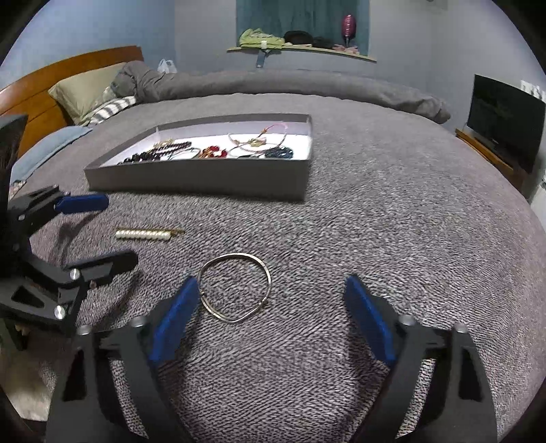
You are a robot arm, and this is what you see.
How far away from the viewer does the surface at (x=342, y=289) sit? Measure in centimetres. Leave out the unit.
Answer: 11.9
How far away from the viewer does the surface at (x=115, y=244) sit? Measure in centimetres. Leave out the unit.
Answer: 14.2
How far away from the viewer does the surface at (x=118, y=124) sit? Measure in centimetres. Leave out the unit.
Answer: 59.1
How far away from the viewer does the surface at (x=271, y=338) sit? Measure in centimetres. Leave out the unit.
Answer: 10.4
